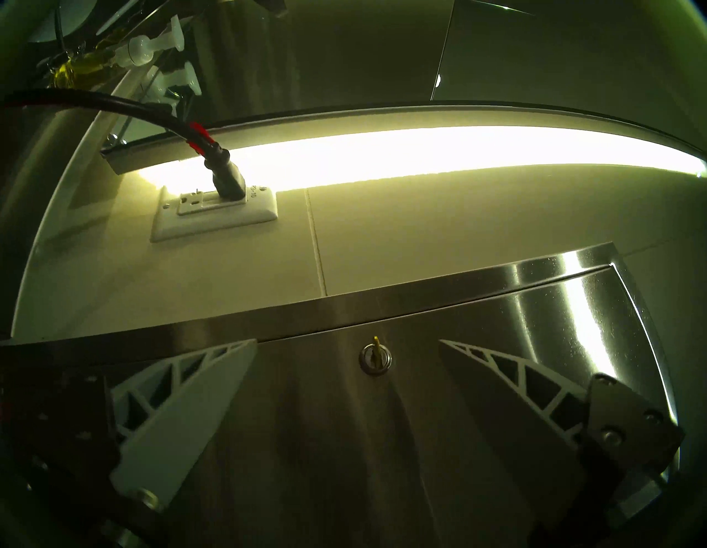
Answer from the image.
Input: Need depth of the round silver lock at pixel 374,358 from the camera.
Output: 7.2 inches
Input: Check whether the width of the round silver lock at pixel 374,358 is under 0.37 inches. Yes or no?
Output: No
